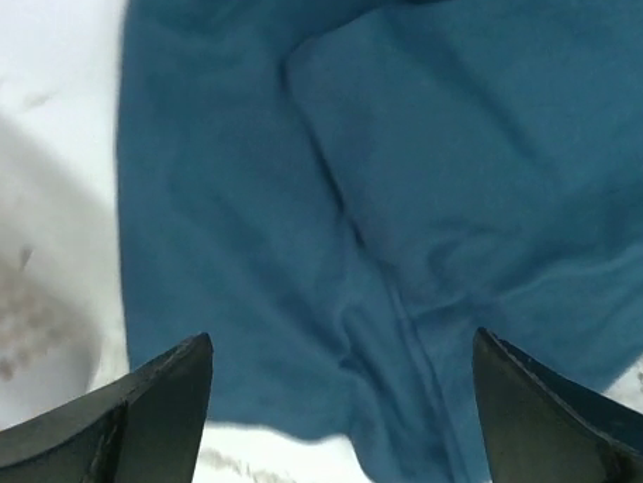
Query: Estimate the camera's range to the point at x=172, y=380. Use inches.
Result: 4.5
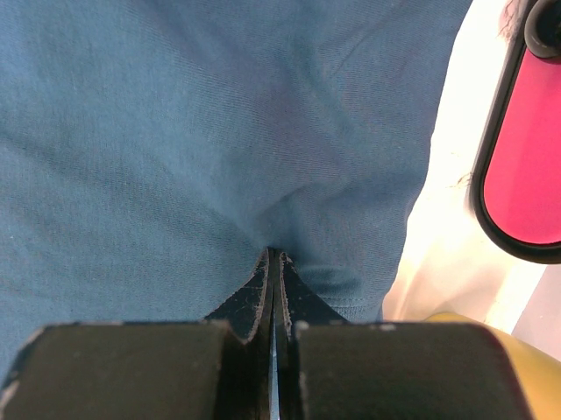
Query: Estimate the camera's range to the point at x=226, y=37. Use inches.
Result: 4.7
